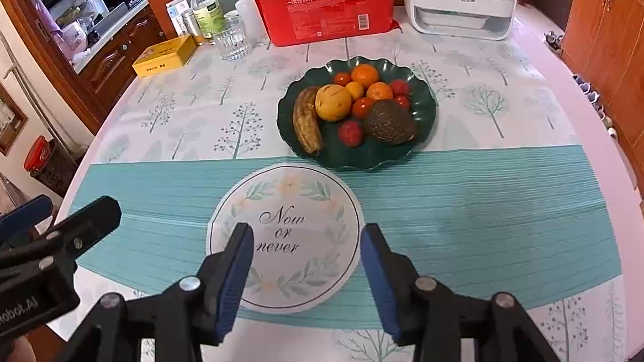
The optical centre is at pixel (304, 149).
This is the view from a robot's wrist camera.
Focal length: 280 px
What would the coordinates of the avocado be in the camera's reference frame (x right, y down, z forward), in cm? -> (10.3, -4.4, 33.9)
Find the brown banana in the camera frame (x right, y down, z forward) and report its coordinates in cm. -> (-0.3, -6.4, 39.4)
